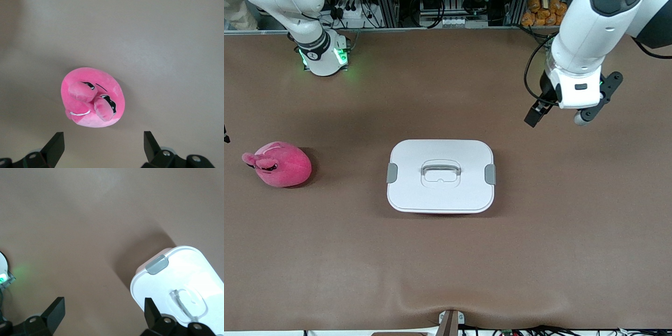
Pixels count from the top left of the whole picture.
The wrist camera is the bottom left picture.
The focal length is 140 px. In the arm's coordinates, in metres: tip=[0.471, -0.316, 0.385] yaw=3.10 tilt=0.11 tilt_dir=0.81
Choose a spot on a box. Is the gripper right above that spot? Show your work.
Box: at (182, 277)
Where the gripper would land: (117, 252)
Error right in the picture ~ 0.194 m
Error up in the picture ~ -0.049 m
Picture right, in the arm's axes = (cos(yaw), sin(yaw)) = (cos(3.10), sin(3.10)) = (-0.999, 0.042)
Picture up, in the arm's axes = (-sin(yaw), cos(yaw)) = (-0.042, -0.999)
Move = error right * picture right + error up * picture up = 0.194 * (-0.999, 0.042) + (-0.049) * (-0.042, -0.999) = (-0.192, 0.057) m
New position = tip + move = (0.471, -0.316) + (-0.192, 0.057) = (0.279, -0.259) m
Distance to move = sqrt((-0.192)**2 + 0.057**2) = 0.200 m
Lined up (within 0.02 m)? 0.200 >= 0.02, so no
